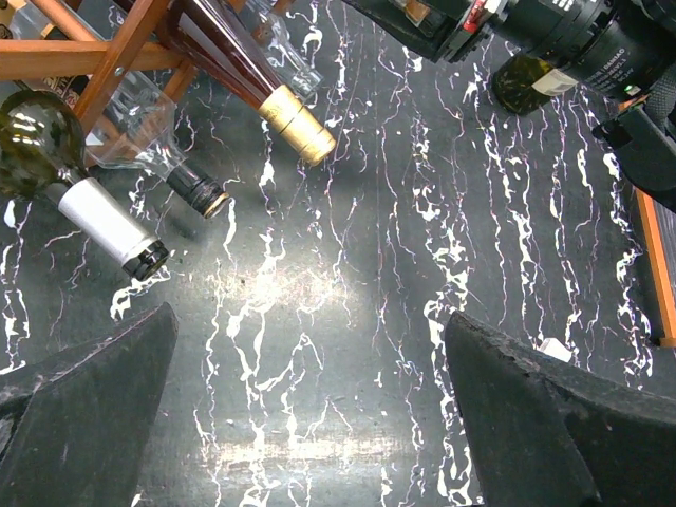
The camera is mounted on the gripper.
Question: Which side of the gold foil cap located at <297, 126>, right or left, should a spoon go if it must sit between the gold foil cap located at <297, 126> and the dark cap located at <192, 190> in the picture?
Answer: left

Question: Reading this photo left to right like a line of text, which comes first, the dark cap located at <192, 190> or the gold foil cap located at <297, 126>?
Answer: the dark cap

